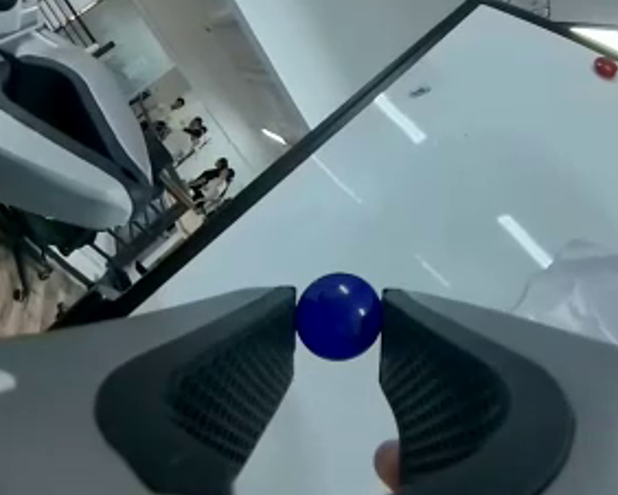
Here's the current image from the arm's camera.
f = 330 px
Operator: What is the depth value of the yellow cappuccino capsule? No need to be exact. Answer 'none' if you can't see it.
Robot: none
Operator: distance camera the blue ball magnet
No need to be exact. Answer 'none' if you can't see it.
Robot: around 124 millimetres
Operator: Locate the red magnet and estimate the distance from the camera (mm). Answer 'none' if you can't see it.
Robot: (605,68), 249 millimetres
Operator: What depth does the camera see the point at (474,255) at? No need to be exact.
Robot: around 243 millimetres
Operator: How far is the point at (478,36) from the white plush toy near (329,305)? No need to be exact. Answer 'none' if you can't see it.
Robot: none
